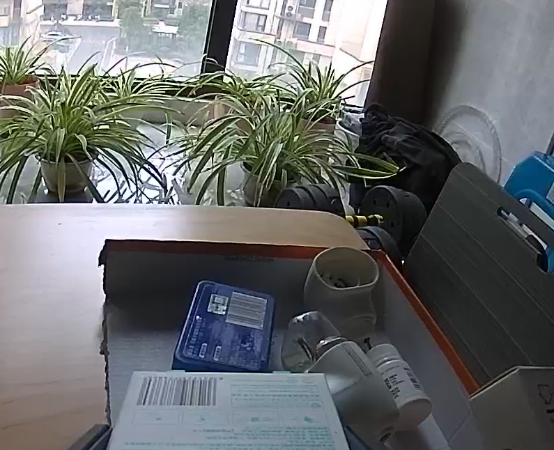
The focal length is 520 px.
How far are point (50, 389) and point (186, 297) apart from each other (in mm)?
129

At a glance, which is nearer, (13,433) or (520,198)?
(13,433)

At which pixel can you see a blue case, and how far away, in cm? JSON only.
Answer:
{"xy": [226, 329], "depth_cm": 32.1}

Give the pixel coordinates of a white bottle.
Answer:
(401, 383)

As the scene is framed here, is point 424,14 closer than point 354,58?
Yes

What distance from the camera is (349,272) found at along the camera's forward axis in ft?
1.276

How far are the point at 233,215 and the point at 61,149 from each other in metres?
0.771

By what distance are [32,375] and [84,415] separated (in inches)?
1.93

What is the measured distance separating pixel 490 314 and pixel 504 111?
0.848 m

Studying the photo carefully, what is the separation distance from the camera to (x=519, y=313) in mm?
772

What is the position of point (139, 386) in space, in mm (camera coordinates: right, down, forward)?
(-43, 50, 153)

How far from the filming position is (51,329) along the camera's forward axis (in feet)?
1.097

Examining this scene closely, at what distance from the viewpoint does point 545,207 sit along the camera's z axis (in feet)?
2.629

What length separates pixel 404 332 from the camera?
38.8cm

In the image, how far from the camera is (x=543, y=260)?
758 mm

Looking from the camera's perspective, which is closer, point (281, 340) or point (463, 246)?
point (281, 340)

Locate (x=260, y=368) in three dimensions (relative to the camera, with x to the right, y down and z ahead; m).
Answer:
(-0.009, 0.084, 0.299)

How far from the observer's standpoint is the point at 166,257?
1.220 ft

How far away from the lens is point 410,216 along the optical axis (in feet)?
4.031
